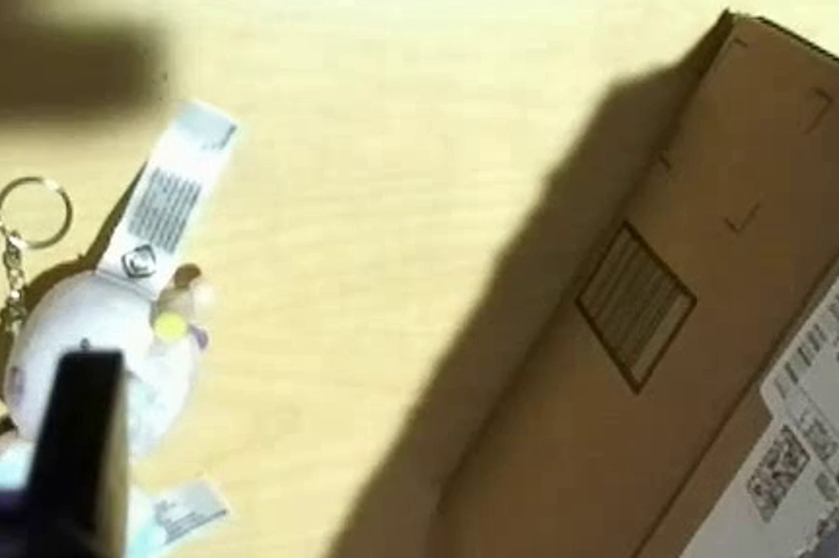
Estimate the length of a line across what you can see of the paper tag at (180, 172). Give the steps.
Physical size ≈ 7.2 cm
Edge pixels: (129, 281), (211, 109)
Size in the image = √((211 - 129)² + (281 - 109)²) = 191 px
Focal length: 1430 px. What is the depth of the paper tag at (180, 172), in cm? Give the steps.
Depth = focal length · physical size / size in the image = 1430 · 7.2 / 191 = 53.9 cm
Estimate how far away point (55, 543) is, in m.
0.114
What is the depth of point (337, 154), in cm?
53.4
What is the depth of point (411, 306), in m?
0.562
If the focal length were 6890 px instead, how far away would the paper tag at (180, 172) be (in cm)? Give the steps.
Depth = focal length · physical size / size in the image = 6890 · 7.2 / 191 = 259.7 cm
